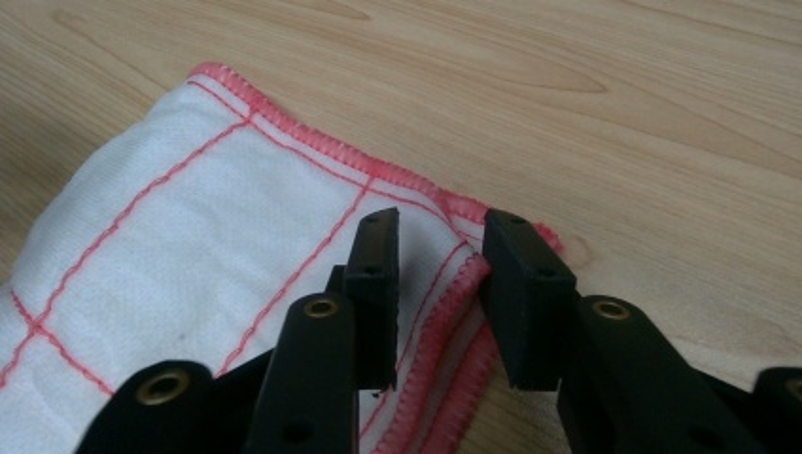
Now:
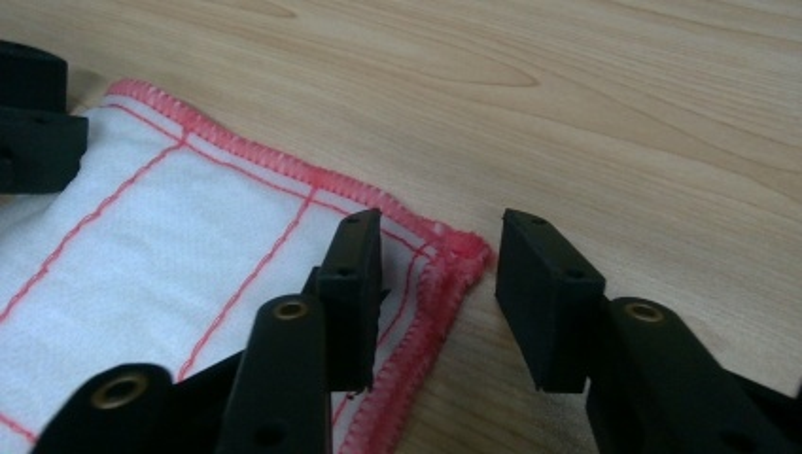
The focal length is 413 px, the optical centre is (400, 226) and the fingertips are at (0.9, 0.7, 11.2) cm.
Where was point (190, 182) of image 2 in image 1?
[255, 160]
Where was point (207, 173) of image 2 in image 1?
[271, 153]
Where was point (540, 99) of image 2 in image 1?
[609, 104]
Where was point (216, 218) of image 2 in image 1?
[279, 197]
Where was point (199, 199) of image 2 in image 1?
[264, 177]
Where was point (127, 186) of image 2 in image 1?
[196, 155]
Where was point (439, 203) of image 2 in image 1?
[509, 197]
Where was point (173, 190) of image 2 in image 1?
[239, 165]
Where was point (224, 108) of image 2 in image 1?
[300, 100]
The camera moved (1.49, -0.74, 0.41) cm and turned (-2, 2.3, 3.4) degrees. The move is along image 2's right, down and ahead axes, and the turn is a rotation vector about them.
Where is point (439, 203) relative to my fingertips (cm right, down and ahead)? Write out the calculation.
Same point in image 1: (509, 197)
Lens distortion: small
With the camera's turn undone = (509, 197) rotated by (2, -2.3, -3.4) degrees = (489, 177)
Shift in x = 489 − 439 = 50 px
Pixels from centre = 489 − 400 = 89 px
Depth = (focal length × move right − pixels from centre × move ahead) / shift = (413 × 1.49 − 89 × 0.41) / 50 = (615.37 − 36.49) / 50 = 578.88 / 50 = 11.6 cm
Right of the camera = (x − centre x) × depth / focal length = (439 − 400) × 11.6 / 413 = 1.1 cm
Down from the camera = (y − centre y) × depth / focal length = (203 − 226) × 11.6 / 413 = -0.6 cm
From the fingertips = (right, down, depth) − fingertips = (1.1, -0.6, 11.6) − (0.9, 0.7, 11.2) = (0.2, -1.3, 0.4) cm
Would closing now pinch that exact spot? maybe
